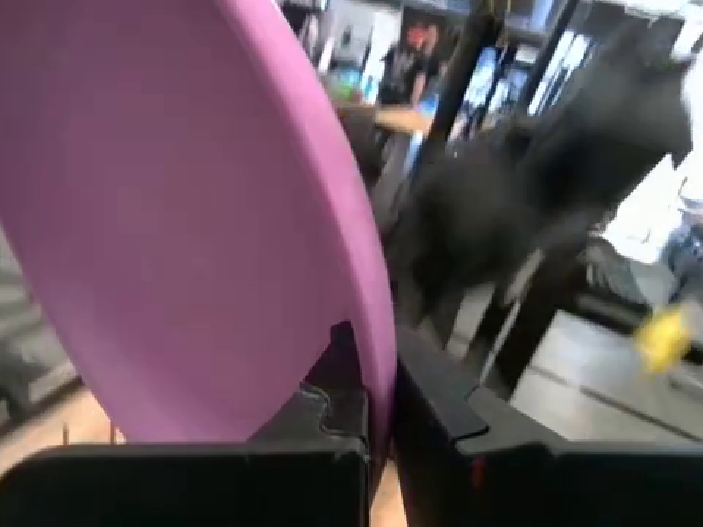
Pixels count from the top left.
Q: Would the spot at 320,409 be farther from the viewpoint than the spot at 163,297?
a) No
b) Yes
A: a
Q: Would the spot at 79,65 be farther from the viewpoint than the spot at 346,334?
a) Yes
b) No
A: a
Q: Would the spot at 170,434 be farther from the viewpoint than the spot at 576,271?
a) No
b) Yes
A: a
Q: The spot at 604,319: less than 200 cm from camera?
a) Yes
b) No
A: a
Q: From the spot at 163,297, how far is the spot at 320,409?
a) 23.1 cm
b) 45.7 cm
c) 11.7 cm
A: c
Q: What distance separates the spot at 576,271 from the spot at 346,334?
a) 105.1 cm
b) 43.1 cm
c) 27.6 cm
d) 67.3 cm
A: a
